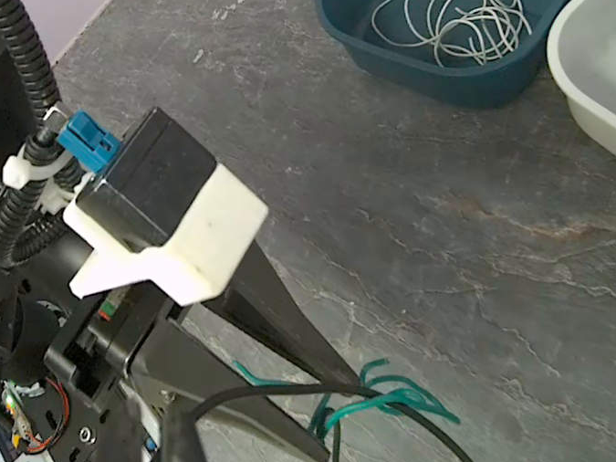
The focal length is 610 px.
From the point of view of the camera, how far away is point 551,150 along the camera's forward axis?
464mm

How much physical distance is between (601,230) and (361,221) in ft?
0.466

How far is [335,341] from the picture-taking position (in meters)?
0.463

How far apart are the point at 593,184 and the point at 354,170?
0.149 m

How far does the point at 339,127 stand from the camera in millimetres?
518

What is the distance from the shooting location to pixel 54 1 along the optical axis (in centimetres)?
66.9

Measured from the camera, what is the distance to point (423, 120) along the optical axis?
0.498 meters

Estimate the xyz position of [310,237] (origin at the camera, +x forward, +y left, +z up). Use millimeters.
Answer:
(493, 2, -2)

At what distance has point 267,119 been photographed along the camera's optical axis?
21.23 inches

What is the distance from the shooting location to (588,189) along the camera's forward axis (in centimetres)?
45.0

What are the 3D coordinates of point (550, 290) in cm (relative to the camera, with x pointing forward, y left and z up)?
(43.8, -13.8, -2.7)

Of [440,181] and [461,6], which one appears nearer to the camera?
[440,181]

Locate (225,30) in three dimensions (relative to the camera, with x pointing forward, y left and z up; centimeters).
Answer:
(59.0, 7.9, 18.5)

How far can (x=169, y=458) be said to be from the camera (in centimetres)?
8.5

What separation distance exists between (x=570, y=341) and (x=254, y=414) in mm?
244

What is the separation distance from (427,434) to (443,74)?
20.8cm

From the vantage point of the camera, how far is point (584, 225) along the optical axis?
444 mm

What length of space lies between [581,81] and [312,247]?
0.202m

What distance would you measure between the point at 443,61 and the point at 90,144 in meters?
0.380
